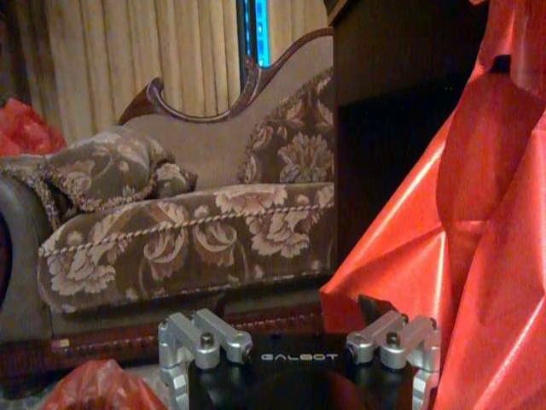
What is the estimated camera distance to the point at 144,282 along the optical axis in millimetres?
847

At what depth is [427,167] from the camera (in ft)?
0.698

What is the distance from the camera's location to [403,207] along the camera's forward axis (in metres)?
0.217

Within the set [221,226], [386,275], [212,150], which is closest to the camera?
[386,275]

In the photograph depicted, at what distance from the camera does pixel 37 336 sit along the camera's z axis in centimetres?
91.6

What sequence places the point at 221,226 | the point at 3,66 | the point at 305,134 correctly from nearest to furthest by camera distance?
1. the point at 221,226
2. the point at 305,134
3. the point at 3,66

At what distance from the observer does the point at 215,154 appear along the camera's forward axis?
1.683 meters

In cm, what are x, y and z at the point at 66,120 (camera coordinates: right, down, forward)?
(-164.0, -53.4, 215.6)

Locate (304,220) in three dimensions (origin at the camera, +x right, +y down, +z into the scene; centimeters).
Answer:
(9.4, 2.4, 89.4)

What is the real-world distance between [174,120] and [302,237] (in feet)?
3.934

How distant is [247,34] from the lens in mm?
2305

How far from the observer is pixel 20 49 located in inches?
80.83

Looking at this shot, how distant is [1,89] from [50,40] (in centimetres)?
45.8

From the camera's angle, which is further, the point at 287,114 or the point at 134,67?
the point at 134,67

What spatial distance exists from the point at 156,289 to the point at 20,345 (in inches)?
19.98

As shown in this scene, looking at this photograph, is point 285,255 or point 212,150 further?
point 212,150

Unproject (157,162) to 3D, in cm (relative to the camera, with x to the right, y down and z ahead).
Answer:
(-63.6, -19.3, 148.4)

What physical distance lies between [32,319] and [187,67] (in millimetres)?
1704

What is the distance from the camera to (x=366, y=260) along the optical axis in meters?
0.227

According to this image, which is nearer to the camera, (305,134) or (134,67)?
(305,134)

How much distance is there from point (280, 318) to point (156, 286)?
42.7 centimetres

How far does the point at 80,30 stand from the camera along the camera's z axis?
6.811 feet

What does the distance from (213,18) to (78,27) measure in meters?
1.015
